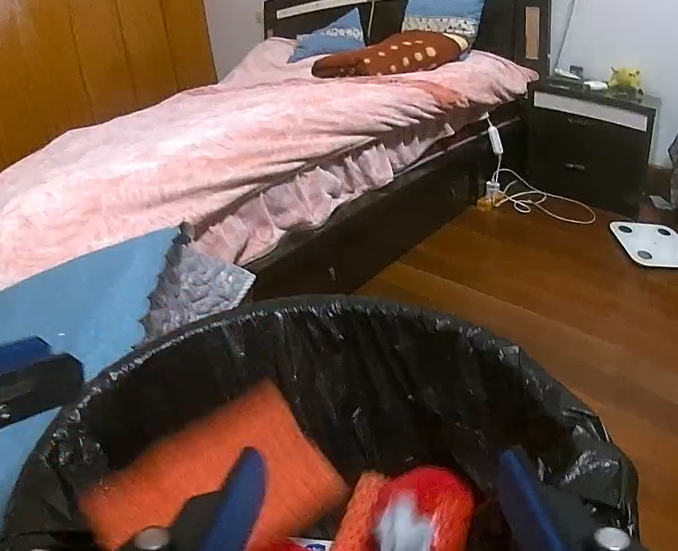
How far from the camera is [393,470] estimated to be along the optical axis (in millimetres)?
292

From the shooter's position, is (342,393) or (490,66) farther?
(490,66)

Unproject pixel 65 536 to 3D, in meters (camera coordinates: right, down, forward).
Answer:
(-0.163, 0.137, 0.174)

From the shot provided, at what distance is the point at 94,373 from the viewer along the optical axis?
12.46 inches

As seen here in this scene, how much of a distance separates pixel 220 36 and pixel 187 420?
3.595 metres

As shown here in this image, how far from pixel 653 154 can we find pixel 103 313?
196.1cm

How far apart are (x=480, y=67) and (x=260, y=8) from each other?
6.468ft

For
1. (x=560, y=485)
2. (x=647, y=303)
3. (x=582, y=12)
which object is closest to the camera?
(x=560, y=485)

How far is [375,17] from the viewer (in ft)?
6.619

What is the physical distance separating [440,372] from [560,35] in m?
1.895

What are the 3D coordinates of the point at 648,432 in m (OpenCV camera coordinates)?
(0.624, 0.293, 0.656)

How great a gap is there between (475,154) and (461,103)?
0.736 feet

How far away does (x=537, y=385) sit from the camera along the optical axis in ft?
0.674

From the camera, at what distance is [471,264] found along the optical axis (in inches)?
48.49

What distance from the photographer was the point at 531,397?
205mm

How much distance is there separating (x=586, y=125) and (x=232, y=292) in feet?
4.602

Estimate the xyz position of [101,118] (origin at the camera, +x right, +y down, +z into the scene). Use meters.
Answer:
(-1.800, -1.257, 2.755)

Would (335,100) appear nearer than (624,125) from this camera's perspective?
Yes

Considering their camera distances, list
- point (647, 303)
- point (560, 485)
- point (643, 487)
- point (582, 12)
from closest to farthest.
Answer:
point (560, 485) → point (643, 487) → point (647, 303) → point (582, 12)

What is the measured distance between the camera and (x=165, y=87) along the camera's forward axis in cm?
306.3

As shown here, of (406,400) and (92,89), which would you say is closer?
(406,400)

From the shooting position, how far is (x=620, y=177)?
1.322 m

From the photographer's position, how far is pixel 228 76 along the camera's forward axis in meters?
2.337
